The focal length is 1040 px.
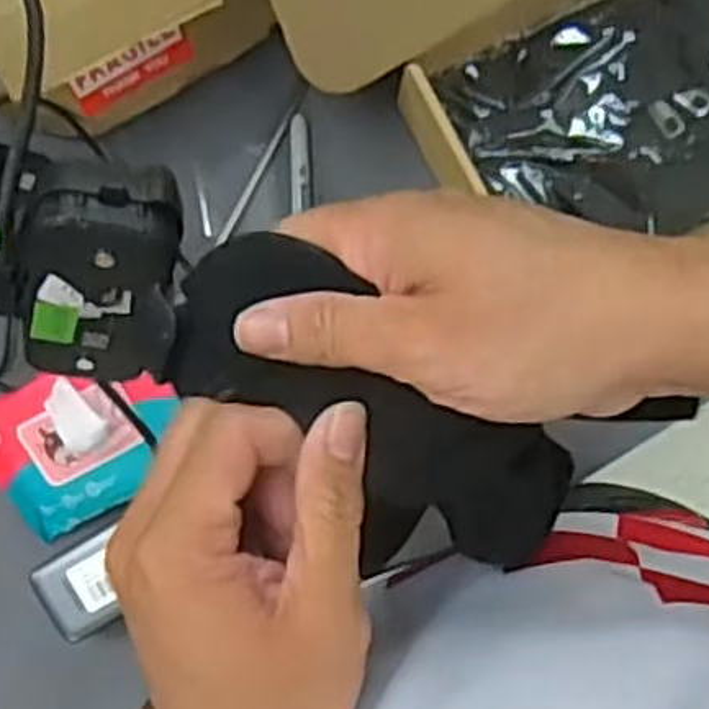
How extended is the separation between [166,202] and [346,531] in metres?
0.13

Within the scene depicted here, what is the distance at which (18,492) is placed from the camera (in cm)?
63.9

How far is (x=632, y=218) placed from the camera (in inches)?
26.43

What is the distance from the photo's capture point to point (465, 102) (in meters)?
0.66

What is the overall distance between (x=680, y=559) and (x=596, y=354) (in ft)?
0.50

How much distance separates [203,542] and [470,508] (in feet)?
0.31

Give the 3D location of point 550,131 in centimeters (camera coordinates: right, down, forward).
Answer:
(11.4, -12.7, 67.0)

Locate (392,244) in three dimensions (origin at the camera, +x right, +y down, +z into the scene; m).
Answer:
(0.010, -0.030, 0.318)

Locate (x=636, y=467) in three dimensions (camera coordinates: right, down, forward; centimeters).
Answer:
(35.2, 14.9, 134.6)

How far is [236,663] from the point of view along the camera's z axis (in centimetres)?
29.3

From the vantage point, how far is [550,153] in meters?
0.67

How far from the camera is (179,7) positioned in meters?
0.55

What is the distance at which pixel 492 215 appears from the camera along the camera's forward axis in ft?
1.01

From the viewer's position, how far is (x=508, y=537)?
0.36 meters

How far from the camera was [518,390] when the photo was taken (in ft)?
0.98

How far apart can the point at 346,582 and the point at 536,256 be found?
107mm
